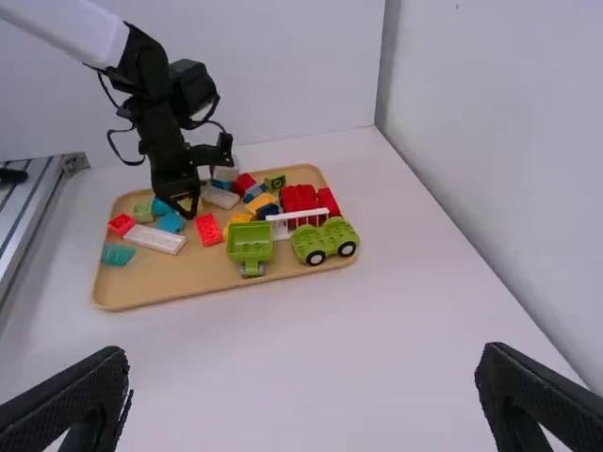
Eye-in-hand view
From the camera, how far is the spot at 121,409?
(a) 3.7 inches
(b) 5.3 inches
(a)
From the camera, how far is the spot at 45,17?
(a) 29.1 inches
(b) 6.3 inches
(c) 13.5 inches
(c)
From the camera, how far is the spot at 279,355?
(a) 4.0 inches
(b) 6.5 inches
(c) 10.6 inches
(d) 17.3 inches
(d)
